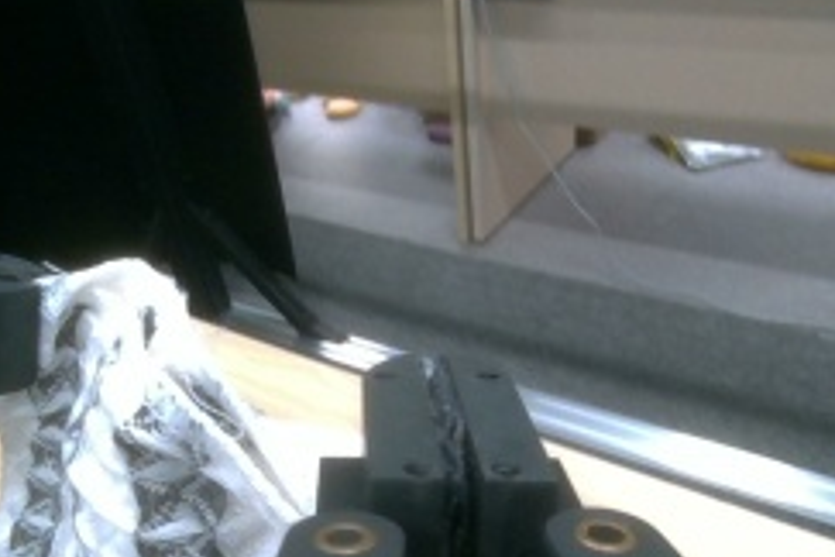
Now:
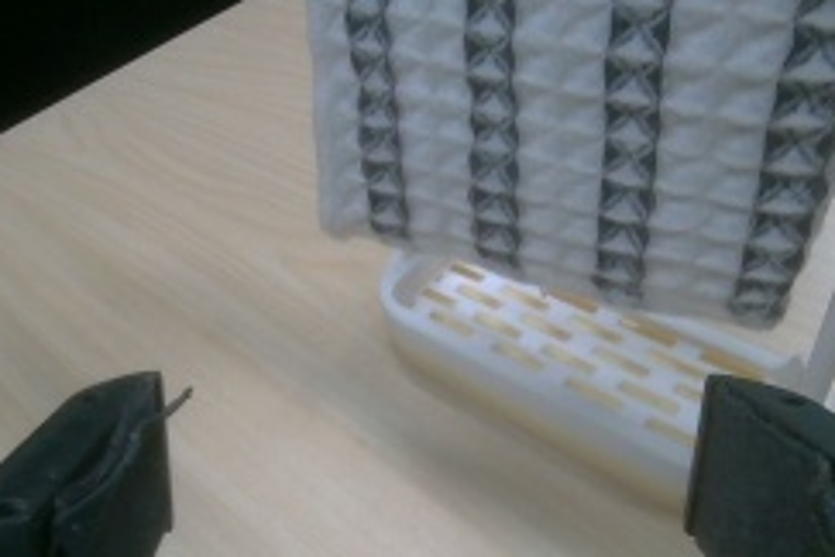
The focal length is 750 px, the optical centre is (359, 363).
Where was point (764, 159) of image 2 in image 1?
out of view
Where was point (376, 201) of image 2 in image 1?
out of view
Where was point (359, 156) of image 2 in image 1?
out of view
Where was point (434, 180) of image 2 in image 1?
out of view
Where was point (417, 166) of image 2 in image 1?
out of view
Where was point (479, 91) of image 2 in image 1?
out of view
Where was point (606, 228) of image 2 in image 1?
out of view
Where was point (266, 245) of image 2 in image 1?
out of view
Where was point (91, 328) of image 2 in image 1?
out of view
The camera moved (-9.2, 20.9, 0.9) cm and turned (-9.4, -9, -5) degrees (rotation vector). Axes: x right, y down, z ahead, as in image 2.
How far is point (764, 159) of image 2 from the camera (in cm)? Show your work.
Match in image 1: out of view, so can't triangulate
Depth ≈ 16.1 cm
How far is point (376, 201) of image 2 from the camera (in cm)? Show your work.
Match in image 1: out of view, so can't triangulate
Depth ≈ 23.0 cm
